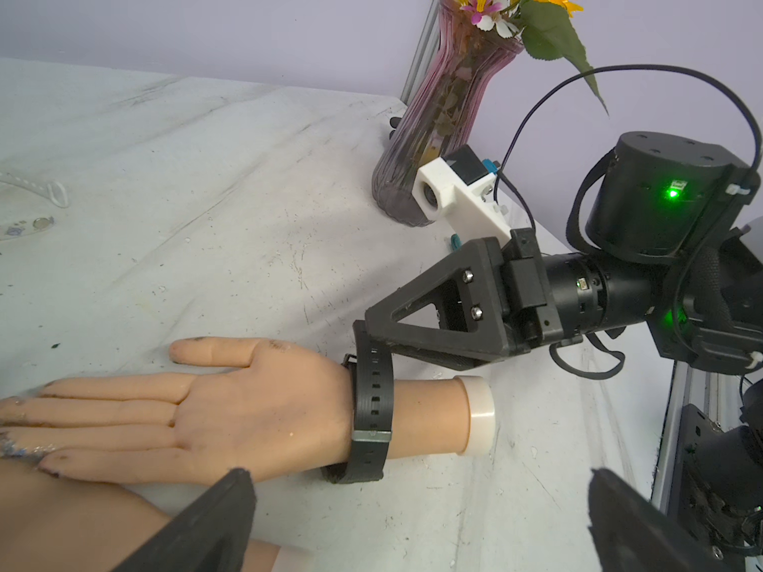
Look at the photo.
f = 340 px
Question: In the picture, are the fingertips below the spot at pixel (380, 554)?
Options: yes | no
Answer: no

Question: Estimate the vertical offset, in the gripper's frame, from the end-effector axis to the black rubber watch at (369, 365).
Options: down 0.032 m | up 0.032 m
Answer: down 0.032 m

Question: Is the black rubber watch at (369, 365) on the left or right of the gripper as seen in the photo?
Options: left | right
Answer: left

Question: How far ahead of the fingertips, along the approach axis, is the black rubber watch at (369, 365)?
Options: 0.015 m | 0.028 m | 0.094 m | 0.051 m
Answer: 0.094 m

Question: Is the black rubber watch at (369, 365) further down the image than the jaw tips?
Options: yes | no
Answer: no

